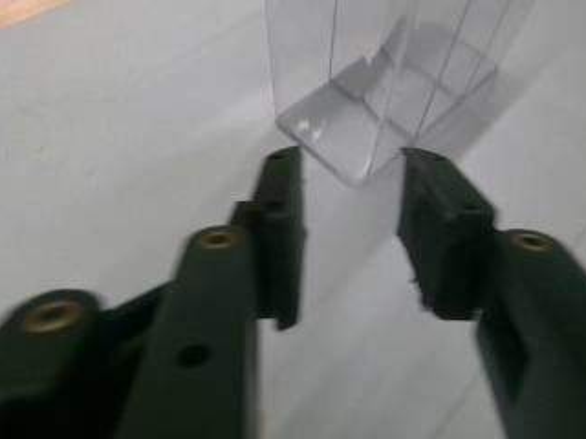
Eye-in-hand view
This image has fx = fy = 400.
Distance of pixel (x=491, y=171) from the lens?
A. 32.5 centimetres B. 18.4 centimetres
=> B.
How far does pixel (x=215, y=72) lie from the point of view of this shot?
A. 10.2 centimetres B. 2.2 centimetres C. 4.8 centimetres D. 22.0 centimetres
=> D.
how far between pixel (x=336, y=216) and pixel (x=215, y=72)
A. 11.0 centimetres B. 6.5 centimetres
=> A.
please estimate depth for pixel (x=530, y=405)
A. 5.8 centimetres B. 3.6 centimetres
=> A.
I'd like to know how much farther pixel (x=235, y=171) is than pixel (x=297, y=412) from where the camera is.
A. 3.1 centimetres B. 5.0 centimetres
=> B.
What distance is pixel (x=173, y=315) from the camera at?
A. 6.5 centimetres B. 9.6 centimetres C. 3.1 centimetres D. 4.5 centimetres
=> A.
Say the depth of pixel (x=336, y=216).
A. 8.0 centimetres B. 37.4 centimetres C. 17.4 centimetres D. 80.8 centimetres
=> C.
